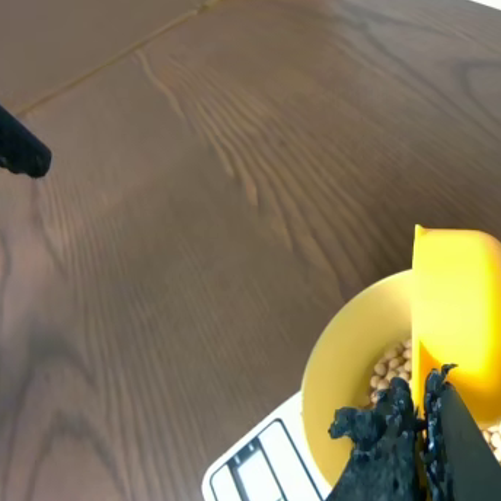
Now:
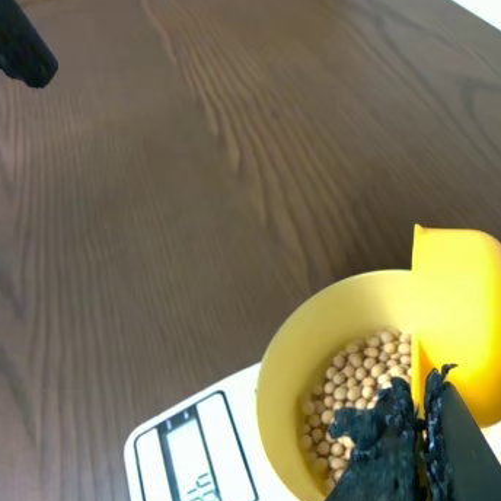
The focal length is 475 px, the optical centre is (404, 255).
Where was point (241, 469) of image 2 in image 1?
[310, 492]
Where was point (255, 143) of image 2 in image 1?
[269, 175]
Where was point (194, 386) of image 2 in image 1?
[254, 418]
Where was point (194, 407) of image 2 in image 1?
[257, 438]
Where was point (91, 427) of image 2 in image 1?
[170, 474]
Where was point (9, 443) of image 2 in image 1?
[104, 500]
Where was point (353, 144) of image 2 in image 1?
[360, 154]
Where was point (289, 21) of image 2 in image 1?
[278, 50]
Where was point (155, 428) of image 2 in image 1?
[226, 465]
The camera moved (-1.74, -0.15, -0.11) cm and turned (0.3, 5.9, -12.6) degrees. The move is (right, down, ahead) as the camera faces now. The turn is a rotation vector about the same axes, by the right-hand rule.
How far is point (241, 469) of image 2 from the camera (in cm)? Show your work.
In image 1: (310, 492)
Lens distortion: small
Without the rotation = (310, 492) rotated by (-0.3, -5.9, 12.6) degrees = (206, 470)
Parallax in x = 206 - 241 = -35 px
Pixels from centre = 206 - 404 = -198 px
Depth = (focal length * move right - pixels from centre * move ahead) / parallax = (475 * (-1.74) - (-198) * (-0.11)) / (-35) = (-826.5 - 21.78) / (-35) = -848.28 / (-35) = 24.2 cm
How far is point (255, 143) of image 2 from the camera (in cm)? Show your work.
In image 1: (269, 175)
Lens distortion: small
Without the rotation = (269, 175) rotated by (-0.3, -5.9, 12.6) degrees = (236, 141)
Parallax in x = 236 - 255 = -19 px
Pixels from centre = 236 - 404 = -168 px
Depth = (focal length * move right - pixels from centre * move ahead) / parallax = (475 * (-1.74) - (-168) * (-0.11)) / (-19) = (-826.5 - 18.48) / (-19) = -844.98 / (-19) = 44.5 cm
